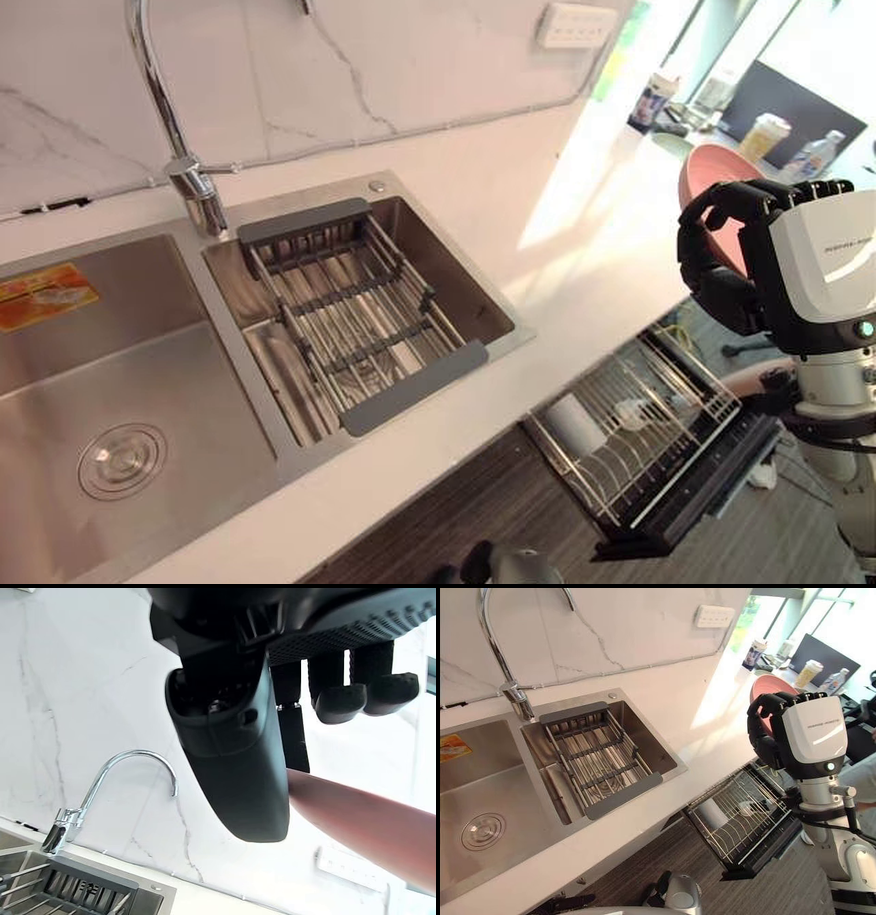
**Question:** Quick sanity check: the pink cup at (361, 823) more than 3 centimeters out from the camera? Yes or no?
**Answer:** Yes

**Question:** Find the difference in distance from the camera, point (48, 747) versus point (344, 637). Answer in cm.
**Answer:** 44.0 centimeters

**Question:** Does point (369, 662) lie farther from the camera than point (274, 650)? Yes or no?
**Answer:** Yes

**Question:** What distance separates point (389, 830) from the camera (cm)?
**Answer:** 7.5 centimeters

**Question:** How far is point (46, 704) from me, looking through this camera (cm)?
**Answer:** 53.9 centimeters

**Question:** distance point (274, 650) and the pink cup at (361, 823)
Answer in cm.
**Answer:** 7.4 centimeters

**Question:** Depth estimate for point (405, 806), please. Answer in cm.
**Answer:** 7.8 centimeters

